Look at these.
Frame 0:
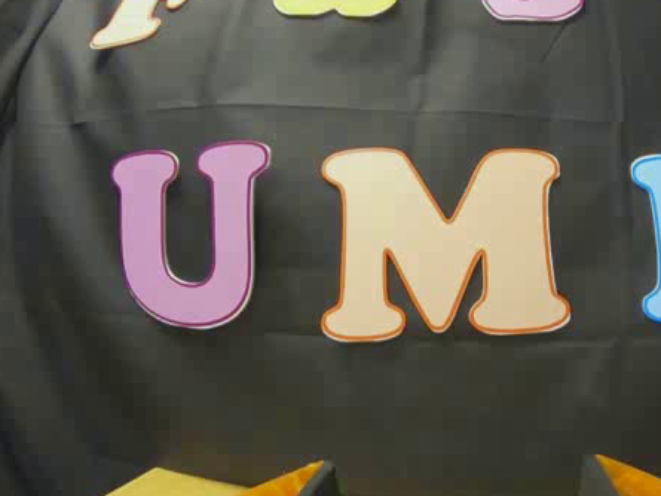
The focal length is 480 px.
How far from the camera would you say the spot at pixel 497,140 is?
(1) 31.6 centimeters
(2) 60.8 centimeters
2
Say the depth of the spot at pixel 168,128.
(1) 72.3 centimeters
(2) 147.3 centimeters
1
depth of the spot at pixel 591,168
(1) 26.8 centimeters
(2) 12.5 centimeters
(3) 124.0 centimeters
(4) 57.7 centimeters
4
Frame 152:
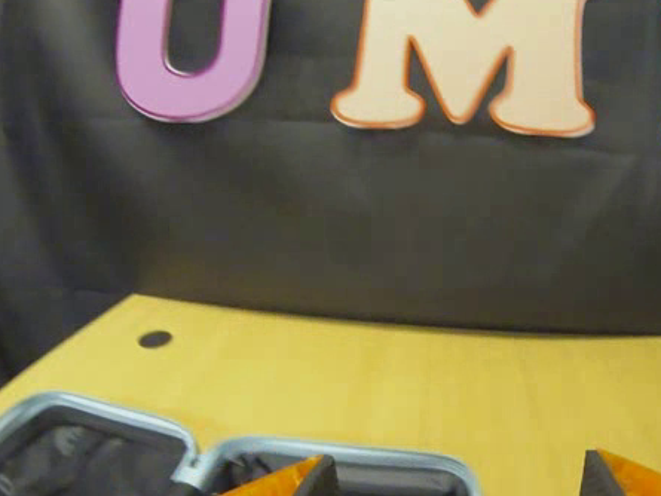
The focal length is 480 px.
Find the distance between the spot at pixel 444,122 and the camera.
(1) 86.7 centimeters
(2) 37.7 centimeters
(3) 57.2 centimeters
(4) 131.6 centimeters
3
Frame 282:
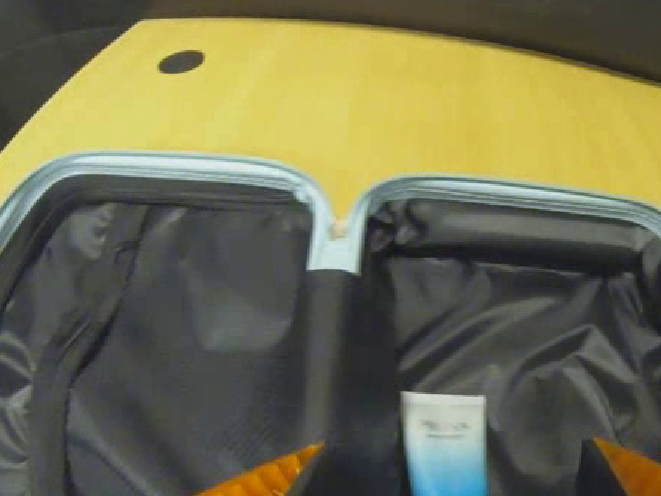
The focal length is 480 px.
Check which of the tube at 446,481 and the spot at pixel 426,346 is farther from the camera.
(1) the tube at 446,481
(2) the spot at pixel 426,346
2
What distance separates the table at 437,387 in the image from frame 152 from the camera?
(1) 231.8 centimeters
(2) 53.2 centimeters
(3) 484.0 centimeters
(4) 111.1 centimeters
2
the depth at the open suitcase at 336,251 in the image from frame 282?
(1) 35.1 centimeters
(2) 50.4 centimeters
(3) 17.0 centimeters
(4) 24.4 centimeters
4
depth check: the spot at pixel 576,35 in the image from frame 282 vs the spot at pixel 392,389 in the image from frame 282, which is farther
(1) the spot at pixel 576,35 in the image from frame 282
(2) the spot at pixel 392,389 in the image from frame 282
1
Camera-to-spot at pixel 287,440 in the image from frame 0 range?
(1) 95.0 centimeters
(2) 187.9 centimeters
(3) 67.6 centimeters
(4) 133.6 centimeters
3
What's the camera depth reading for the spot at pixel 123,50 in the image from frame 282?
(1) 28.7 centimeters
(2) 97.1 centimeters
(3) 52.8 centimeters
3
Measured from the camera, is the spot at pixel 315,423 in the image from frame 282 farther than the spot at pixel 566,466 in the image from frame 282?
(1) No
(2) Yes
1
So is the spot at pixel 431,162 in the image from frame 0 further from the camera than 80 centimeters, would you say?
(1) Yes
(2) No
2
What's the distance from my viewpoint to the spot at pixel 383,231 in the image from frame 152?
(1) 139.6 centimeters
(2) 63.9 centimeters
2
